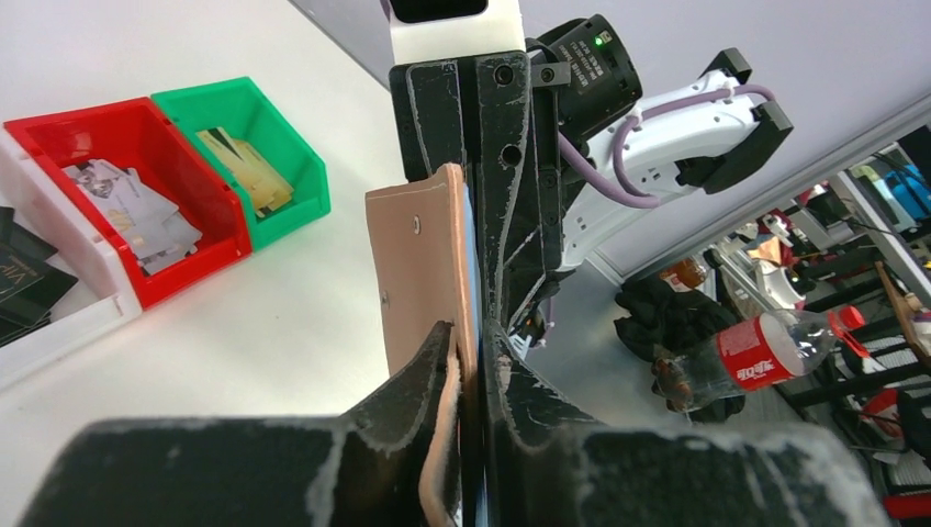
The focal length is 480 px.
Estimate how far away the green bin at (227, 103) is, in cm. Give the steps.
Actual span ≈ 18.2 cm
Opposite edges: (207, 85), (301, 225)
Apparent span = √((301 - 207)² + (225 - 85)²) = 169 px
Distance = focal length · actual span / apparent span = 480 · 18.2 / 169 = 51.7 cm
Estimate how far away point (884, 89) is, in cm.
66.6
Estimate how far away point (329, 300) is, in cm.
57.1
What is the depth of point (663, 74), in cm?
74.6
